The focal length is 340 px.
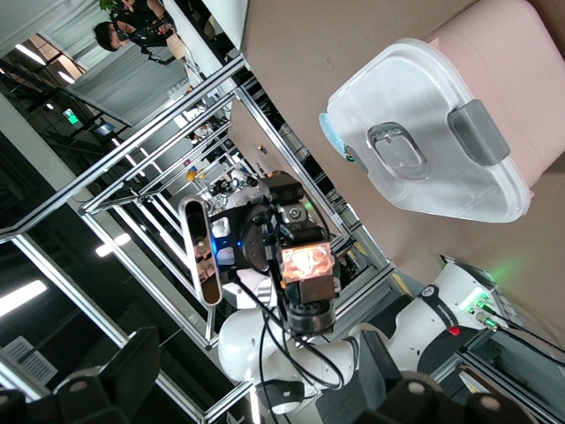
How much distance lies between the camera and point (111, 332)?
1.44m

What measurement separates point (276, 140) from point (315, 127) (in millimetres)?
968

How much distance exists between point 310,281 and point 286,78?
1016 mm

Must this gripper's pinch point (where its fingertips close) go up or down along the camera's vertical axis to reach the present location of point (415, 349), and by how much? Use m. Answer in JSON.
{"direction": "down", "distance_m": 0.297}

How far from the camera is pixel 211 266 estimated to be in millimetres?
357

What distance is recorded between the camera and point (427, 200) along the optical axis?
50.3cm

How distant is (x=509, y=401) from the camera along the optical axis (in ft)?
0.32

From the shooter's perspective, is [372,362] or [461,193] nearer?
[372,362]

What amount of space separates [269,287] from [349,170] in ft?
3.05

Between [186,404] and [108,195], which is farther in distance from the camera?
[108,195]

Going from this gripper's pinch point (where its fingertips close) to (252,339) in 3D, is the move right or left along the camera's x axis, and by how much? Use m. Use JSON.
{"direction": "left", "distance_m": 0.055}

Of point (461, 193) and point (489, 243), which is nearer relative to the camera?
point (461, 193)

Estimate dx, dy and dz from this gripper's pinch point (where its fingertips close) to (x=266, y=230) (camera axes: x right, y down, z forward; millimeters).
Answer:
(-5, -45, 122)

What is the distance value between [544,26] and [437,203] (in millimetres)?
228

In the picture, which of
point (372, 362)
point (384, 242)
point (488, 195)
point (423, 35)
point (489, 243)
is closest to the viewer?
point (372, 362)

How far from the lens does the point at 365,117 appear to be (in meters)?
0.49

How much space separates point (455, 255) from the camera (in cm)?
95.4

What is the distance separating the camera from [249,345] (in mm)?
682

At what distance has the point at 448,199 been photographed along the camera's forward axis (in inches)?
17.62

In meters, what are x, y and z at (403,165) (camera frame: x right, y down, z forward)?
(0.172, -0.069, 0.494)

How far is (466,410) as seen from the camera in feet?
0.32

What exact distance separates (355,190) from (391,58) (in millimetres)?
1002

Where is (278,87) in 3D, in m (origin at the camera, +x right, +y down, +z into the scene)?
(-0.023, -0.471, 1.279)

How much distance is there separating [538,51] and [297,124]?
3.516ft

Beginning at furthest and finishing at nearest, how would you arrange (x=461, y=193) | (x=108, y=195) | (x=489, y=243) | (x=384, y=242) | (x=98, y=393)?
(x=108, y=195), (x=384, y=242), (x=489, y=243), (x=461, y=193), (x=98, y=393)

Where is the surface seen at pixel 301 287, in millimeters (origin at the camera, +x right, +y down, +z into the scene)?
(12, 53, 244)

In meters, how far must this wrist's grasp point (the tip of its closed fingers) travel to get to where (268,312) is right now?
0.21
